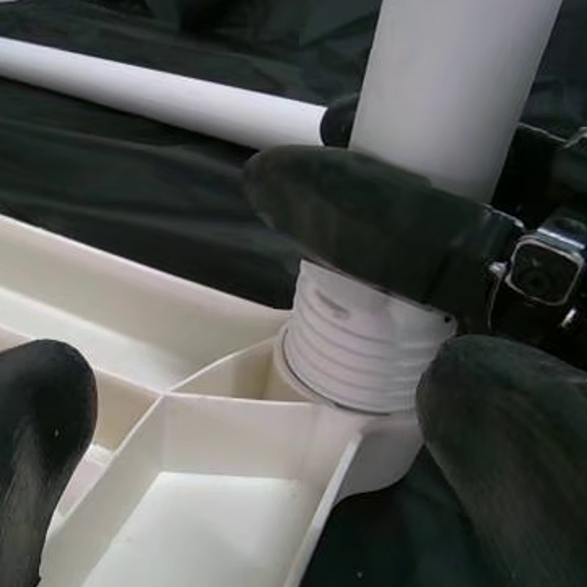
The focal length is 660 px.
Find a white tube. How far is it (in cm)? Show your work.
Position in the image: (251, 119)
Opposite edges: (147, 118), (157, 72)
Size in pixels = sqrt((157 - 147)^2 + (118 - 72)^2) = 47 px
Physical size ≈ 3.0 cm
Distance = focal length * physical size / size in pixels = 660 * 3.0 / 47 = 42.1 cm
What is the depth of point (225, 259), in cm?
34.6
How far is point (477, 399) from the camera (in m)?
0.09
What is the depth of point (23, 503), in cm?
7.3
